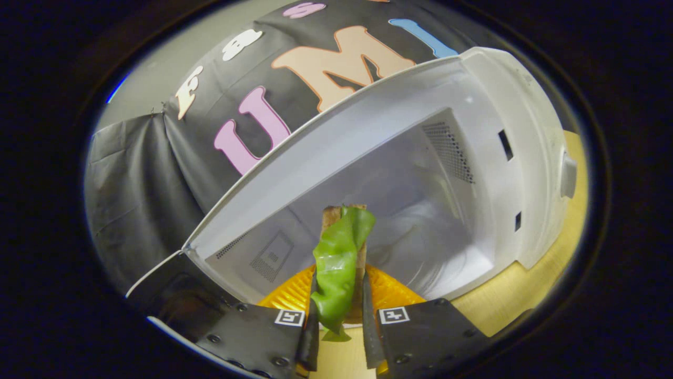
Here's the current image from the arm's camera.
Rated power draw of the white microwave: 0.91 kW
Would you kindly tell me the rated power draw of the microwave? 0.91 kW
which one closer to camera, the spot at pixel <241, 286> or the spot at pixel <367, 79>? Use a full sentence. Comparing the spot at pixel <241, 286> and the spot at pixel <367, 79>, the smaller distance from the camera belongs to the spot at pixel <241, 286>.
What's the z-distance of the point at <339, 257> from the camera? Use a full sentence. The estimated depth of the point at <339, 257> from the camera is 4.1 inches.
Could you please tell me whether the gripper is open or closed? The gripper is closed around something it is holding.
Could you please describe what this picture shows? A gripper with black and orange fingers holds a glossy green, leaf-like item and a brownish piece in front of an open white microwave, with colourful letters on a dark cloth behind it.
